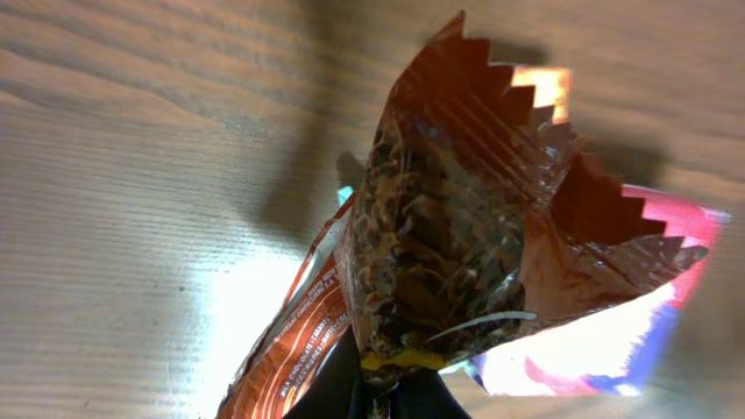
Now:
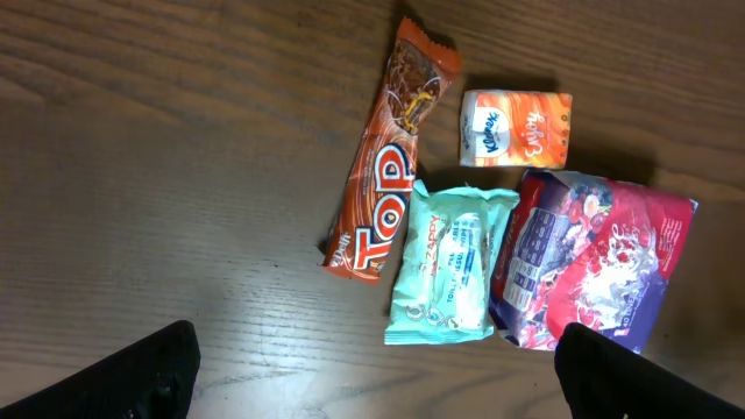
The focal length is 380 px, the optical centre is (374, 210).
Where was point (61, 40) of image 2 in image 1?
out of view
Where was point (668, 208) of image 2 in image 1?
[681, 222]
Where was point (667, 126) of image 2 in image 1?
[682, 112]
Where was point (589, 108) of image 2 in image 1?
[586, 90]
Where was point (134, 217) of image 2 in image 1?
out of view
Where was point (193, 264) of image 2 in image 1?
[73, 290]
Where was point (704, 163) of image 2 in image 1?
[724, 158]
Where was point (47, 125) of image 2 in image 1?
out of view
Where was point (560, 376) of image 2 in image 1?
on the gripper
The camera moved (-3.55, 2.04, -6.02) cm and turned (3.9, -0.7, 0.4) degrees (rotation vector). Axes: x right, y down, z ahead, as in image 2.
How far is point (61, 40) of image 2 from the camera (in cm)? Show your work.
Same point in image 1: out of view, so can't triangulate
Estimated depth ≈ 21.6 cm
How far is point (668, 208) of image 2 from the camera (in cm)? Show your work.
Same point in image 1: (681, 222)
Lens distortion: small
Corrected for the turn = (681, 222) rotated by (-3.9, 0.7, -0.4) degrees = (690, 246)
Parallax in y = 246 - 208 = 38 px
Pixels from centre = 246 - 210 = 36 px
Depth = (focal length × move down - pixels from centre × move ahead) / parallax = (380 × 2.04 - 36 × (-6.02)) / 38 = (775.2 - (-216.72)) / 38 = 991.92 / 38 = 26.1 cm
